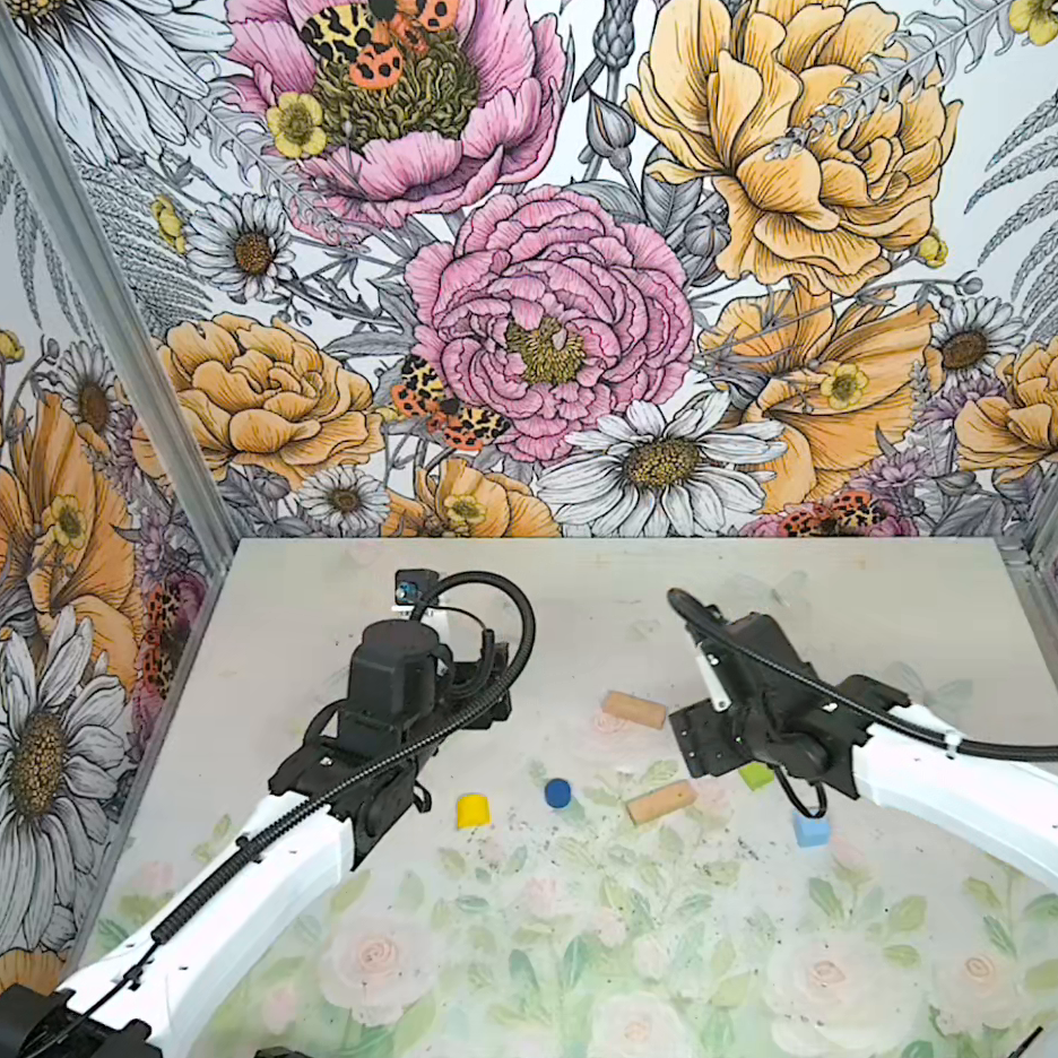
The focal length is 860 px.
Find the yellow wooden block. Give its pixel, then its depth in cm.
(473, 809), 95.9 cm
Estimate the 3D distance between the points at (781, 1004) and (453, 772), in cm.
42.9
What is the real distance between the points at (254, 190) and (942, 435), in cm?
87.6
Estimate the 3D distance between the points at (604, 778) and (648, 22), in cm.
75.9
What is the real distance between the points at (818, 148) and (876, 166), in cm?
6.6
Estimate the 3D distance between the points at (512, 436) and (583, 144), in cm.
36.6
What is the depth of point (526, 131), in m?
0.851
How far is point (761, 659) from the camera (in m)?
0.664
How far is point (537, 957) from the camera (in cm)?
86.3
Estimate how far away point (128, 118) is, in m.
0.831
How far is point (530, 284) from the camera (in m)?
0.968
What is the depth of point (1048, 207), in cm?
92.1
